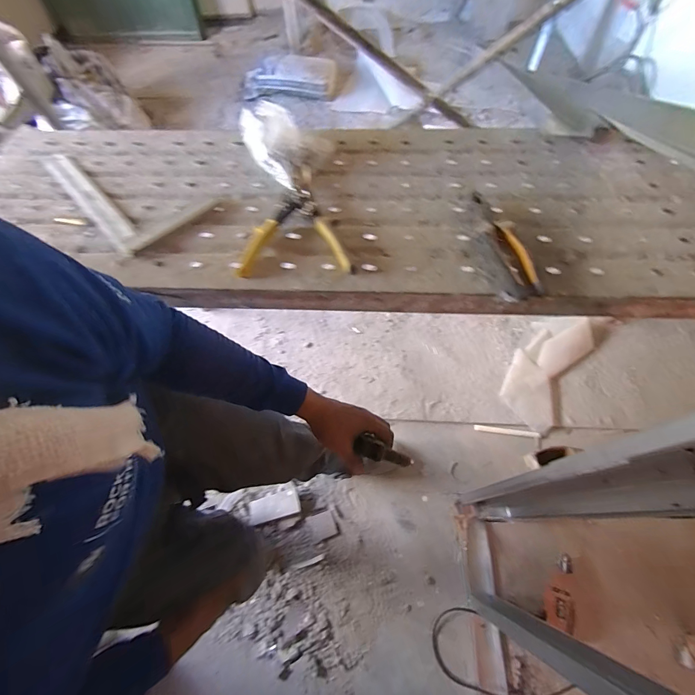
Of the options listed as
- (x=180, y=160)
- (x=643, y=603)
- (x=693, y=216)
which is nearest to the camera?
(x=693, y=216)

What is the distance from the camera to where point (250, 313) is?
1474 millimetres

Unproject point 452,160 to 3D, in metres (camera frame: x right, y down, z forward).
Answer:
(0.191, -0.340, 0.601)

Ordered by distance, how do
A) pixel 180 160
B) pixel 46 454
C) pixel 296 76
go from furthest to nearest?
pixel 296 76 > pixel 180 160 > pixel 46 454

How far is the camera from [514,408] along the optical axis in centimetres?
123.9

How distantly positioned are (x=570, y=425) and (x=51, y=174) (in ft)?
5.24

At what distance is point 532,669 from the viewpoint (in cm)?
89.5

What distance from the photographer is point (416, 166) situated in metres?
0.59

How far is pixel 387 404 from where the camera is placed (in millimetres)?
1266

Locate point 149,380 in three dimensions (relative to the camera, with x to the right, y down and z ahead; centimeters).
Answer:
(-24.2, 4.0, 40.5)

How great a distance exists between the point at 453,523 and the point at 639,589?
58.0 centimetres

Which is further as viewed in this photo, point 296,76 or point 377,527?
point 296,76

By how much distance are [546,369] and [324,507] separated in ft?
3.27

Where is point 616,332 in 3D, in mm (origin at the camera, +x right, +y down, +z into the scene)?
(1085, -61, 1335)

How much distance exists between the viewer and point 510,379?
129.2 cm

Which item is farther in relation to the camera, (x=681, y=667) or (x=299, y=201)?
(x=681, y=667)

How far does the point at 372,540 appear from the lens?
42.33 inches

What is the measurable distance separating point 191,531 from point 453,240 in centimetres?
63.5

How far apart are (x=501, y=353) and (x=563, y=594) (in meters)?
0.80

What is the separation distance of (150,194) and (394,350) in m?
1.01

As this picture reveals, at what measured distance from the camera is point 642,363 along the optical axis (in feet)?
4.43

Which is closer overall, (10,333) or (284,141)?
(10,333)

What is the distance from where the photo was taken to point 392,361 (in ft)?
4.45
